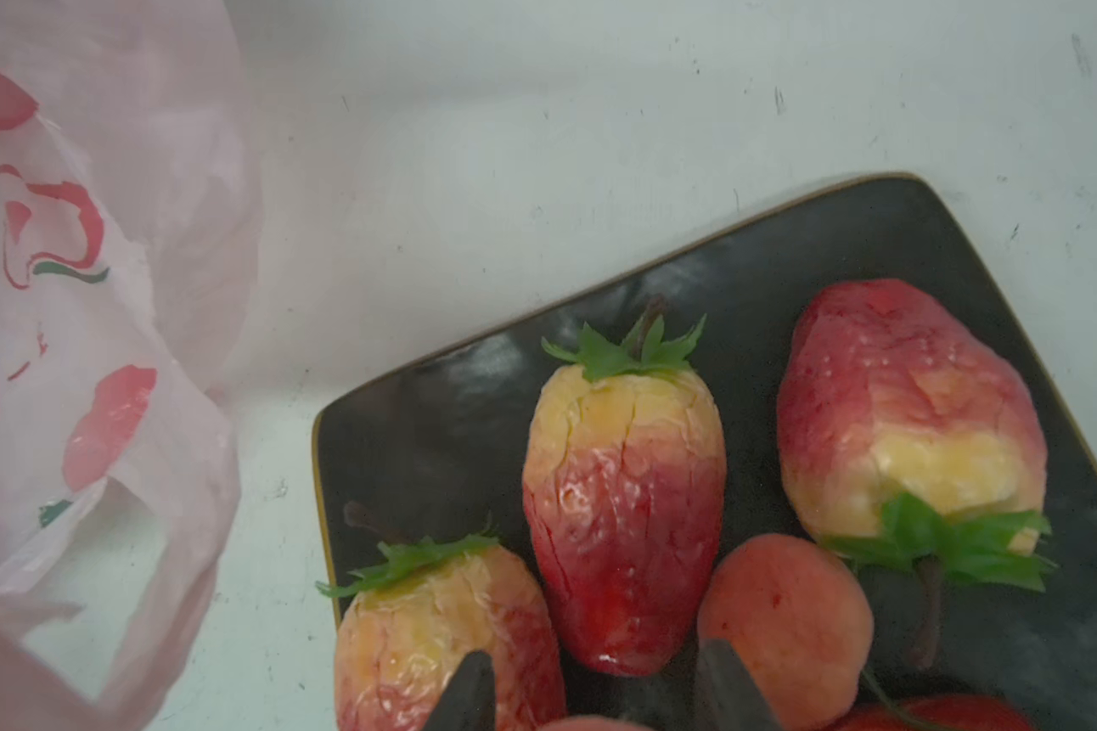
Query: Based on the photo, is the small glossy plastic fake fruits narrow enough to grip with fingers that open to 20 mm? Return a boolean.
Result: false
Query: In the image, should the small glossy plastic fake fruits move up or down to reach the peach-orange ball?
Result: down
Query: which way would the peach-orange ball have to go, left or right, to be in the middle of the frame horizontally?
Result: left
